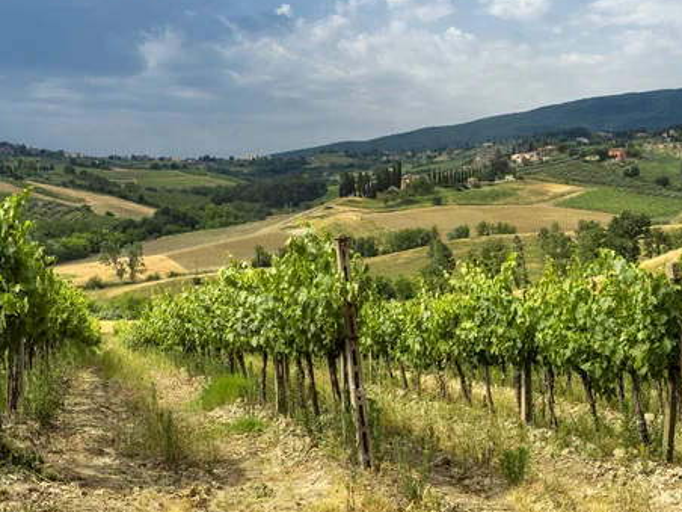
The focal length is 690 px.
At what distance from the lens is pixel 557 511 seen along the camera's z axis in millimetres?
7344

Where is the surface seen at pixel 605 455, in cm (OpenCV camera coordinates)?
(373, 282, 991)

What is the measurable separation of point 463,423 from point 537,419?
9.62ft

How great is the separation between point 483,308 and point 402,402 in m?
2.42

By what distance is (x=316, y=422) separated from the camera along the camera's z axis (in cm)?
1075

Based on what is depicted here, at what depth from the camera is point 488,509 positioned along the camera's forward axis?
7.48 m

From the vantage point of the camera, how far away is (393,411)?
11.7 m

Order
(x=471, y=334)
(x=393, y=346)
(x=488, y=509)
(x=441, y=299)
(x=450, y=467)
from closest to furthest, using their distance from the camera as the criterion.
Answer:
(x=488, y=509) → (x=450, y=467) → (x=471, y=334) → (x=441, y=299) → (x=393, y=346)

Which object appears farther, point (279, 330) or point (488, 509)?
point (279, 330)

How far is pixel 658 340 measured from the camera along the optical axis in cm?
912

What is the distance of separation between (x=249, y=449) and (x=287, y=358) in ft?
9.49

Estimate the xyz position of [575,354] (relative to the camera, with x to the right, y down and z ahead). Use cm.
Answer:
(382, 161, 1145)

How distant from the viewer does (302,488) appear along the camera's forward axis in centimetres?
804

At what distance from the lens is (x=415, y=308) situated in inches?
701

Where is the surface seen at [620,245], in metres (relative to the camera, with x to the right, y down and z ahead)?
(27.22, -0.99, 68.87)

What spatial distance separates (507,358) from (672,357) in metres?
4.24

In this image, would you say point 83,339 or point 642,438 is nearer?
point 642,438

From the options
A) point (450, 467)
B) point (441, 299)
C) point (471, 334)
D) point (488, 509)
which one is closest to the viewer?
point (488, 509)

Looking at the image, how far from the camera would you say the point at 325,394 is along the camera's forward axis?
1522cm

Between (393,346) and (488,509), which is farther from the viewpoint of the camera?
(393,346)

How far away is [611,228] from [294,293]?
7102 centimetres

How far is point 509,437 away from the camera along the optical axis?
10643 millimetres

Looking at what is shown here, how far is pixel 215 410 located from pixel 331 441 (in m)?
6.15
